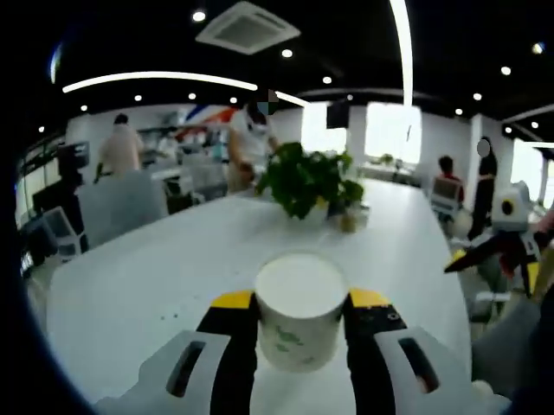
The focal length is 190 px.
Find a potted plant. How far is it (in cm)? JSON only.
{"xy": [305, 180], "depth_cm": 55.0}
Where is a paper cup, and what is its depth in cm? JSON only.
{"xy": [299, 318], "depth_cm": 7.6}
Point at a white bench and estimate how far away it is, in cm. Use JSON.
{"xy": [156, 268], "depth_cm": 41.1}
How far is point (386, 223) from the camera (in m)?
0.76
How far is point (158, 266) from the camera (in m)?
0.42
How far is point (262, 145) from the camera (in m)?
1.28
